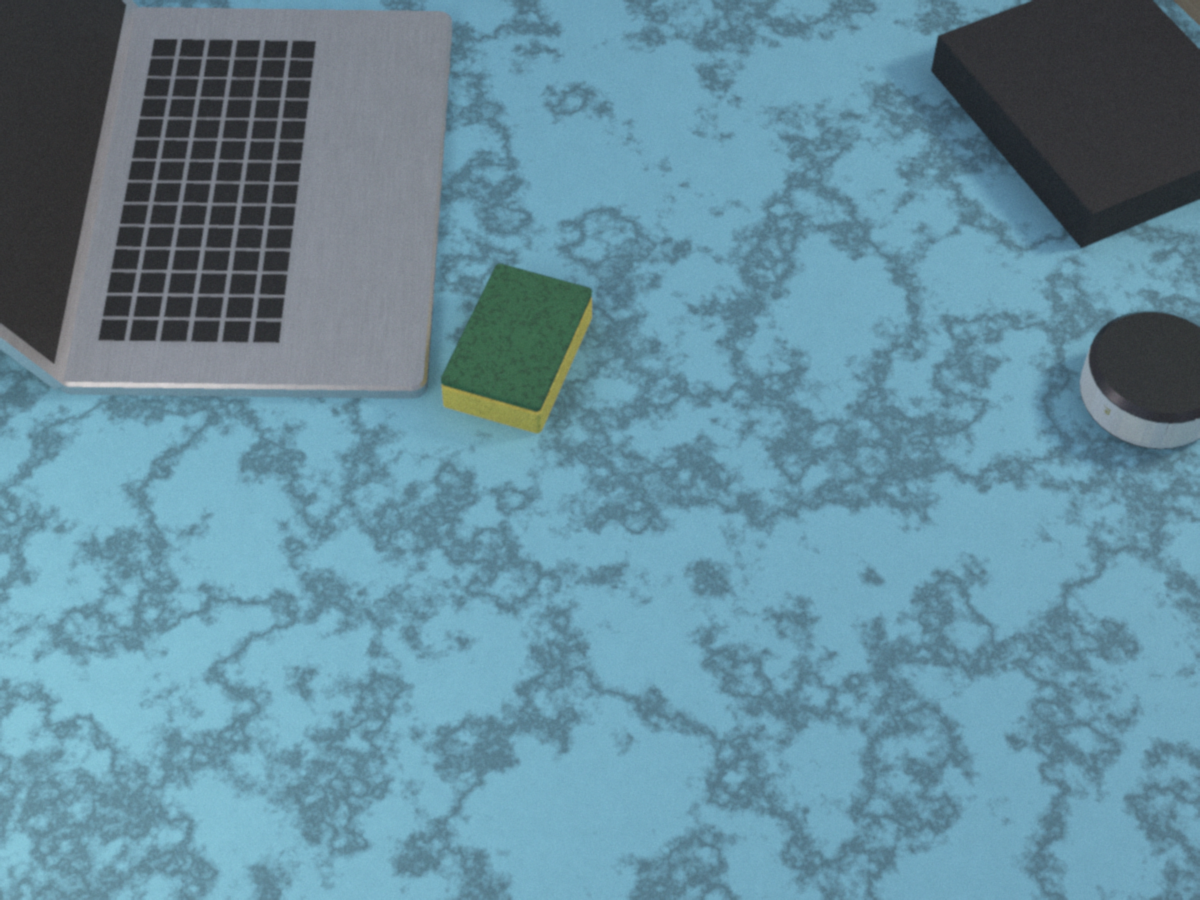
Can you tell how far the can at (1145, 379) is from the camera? 4.1 feet.
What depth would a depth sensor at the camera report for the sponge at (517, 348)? 4.1 feet.
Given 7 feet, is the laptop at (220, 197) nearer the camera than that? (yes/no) Yes.
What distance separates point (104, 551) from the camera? 3.9 feet.
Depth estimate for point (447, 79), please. 4.6 feet.
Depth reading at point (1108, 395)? 4.1 feet.
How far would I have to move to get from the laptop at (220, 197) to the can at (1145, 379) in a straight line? 1.9 feet.
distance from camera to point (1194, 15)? 5.8 feet.
